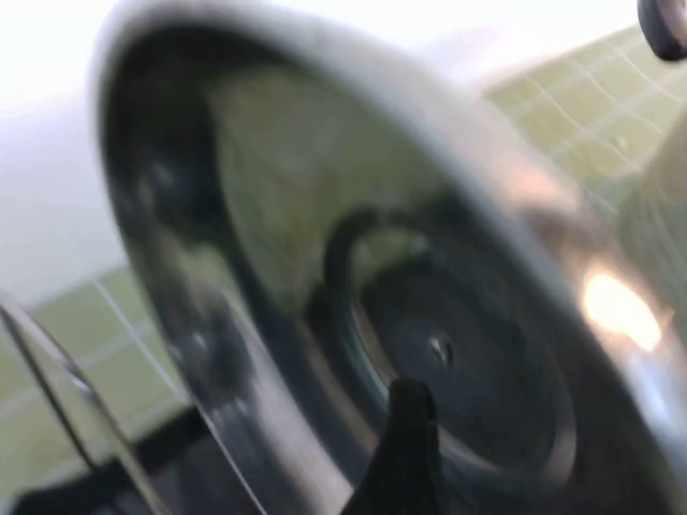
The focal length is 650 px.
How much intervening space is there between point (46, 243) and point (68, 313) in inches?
1.75

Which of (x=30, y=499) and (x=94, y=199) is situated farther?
(x=94, y=199)

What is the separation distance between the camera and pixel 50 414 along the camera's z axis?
0.329 metres

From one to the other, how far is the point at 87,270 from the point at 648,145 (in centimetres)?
41.8

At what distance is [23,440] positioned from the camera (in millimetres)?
320

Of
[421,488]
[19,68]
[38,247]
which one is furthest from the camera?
[38,247]

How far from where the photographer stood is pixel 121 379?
0.344 meters

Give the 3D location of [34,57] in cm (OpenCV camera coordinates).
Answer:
(-12.5, -8.6, 26.8)

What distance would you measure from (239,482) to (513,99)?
1.218 feet

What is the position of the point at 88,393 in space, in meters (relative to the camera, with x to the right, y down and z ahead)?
(-0.130, 0.066, 0.338)

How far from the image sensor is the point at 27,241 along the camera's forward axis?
33.6 centimetres

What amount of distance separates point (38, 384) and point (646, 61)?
54.7cm

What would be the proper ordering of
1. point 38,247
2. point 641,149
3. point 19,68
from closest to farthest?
point 19,68 < point 38,247 < point 641,149

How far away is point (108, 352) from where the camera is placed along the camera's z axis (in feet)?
1.158

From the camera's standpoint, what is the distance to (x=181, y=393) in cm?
34.0

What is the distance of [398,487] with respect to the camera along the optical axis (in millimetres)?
78

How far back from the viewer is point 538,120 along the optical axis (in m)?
0.515

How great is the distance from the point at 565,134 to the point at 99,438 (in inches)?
15.53

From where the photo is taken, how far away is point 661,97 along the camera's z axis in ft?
1.800

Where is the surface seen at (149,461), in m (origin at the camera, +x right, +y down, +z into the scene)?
(-0.092, 0.095, 0.316)

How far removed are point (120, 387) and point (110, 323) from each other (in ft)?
0.135

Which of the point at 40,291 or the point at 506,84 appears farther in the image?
the point at 506,84

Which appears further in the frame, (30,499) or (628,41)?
(628,41)
